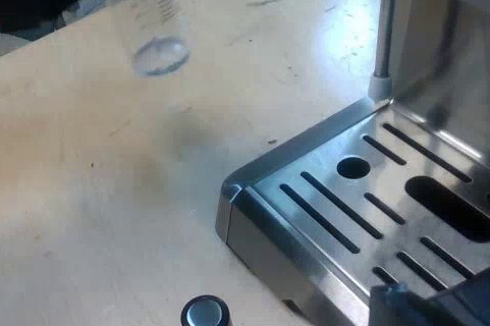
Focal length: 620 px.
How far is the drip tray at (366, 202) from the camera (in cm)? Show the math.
Real size ≈ 13.9 cm
Opposite edges: (265, 282), (468, 151)
Size in pixels = √((468 - 265)² + (282 - 151)²) = 242 px
Distance = focal length × real size / size in pixels = 620 × 13.9 / 242 = 35.6 cm
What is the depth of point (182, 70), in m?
0.571
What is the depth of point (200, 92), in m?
0.545
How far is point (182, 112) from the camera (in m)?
0.530
